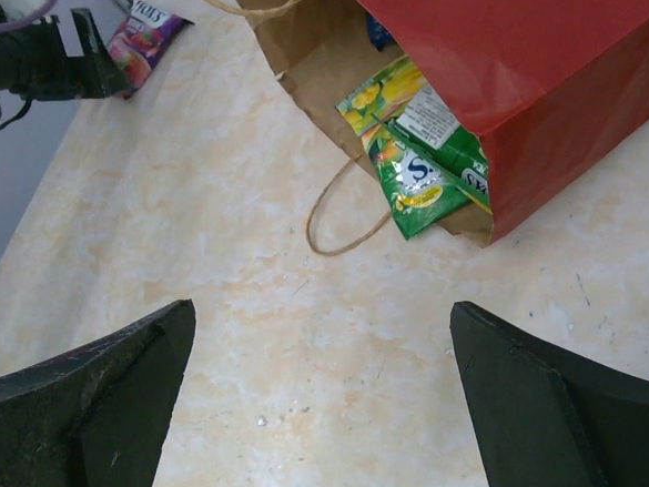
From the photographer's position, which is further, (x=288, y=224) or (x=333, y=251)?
(x=288, y=224)

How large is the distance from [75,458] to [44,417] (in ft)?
0.047

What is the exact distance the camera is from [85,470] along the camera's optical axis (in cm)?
8.3

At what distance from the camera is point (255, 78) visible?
538 millimetres

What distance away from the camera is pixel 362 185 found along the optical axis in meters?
0.411

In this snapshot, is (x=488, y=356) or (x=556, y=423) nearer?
(x=556, y=423)

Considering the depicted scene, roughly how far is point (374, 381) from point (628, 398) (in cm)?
28.4

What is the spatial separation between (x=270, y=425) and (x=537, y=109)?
30.6 cm

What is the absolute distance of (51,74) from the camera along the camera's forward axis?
0.514m

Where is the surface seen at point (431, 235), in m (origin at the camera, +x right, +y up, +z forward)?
(0.090, 0.006, 0.364)

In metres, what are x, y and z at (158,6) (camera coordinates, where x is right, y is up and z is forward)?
(-0.271, 0.387, 0.713)

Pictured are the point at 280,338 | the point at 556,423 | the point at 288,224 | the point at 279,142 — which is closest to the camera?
the point at 556,423

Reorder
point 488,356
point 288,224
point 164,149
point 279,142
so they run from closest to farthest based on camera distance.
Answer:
point 488,356 < point 288,224 < point 279,142 < point 164,149

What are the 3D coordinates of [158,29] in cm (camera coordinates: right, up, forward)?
(-23.9, 30.7, 62.9)

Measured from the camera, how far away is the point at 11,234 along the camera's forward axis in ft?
2.286

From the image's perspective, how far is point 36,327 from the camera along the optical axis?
1.782 feet

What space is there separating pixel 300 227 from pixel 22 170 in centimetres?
54.1

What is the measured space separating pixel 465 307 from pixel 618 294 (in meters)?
0.218

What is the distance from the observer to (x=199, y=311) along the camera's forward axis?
44.1 cm

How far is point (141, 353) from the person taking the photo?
0.355 ft

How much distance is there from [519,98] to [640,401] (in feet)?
0.555

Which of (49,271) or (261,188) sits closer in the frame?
(261,188)

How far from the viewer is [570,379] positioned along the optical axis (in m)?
0.081
